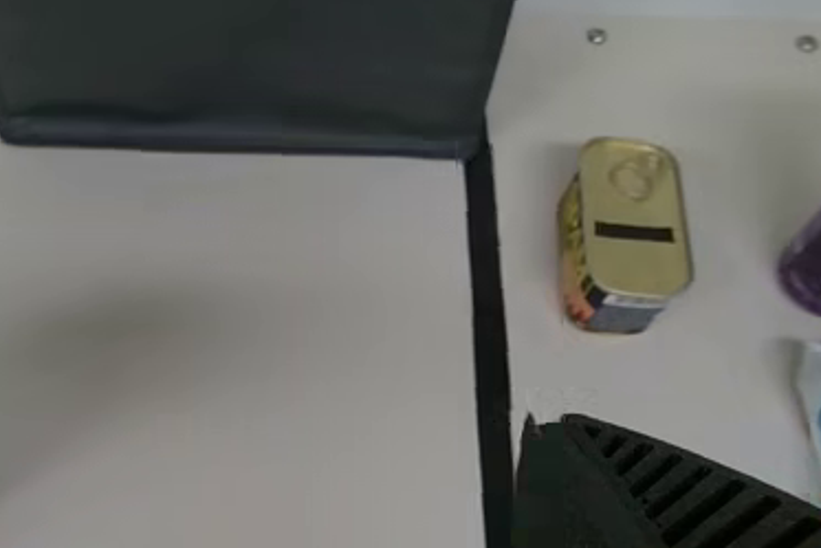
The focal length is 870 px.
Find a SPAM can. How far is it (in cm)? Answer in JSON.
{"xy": [626, 256], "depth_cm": 45.2}
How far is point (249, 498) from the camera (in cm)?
44.4
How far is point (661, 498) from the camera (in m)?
0.09
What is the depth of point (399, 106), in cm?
50.3
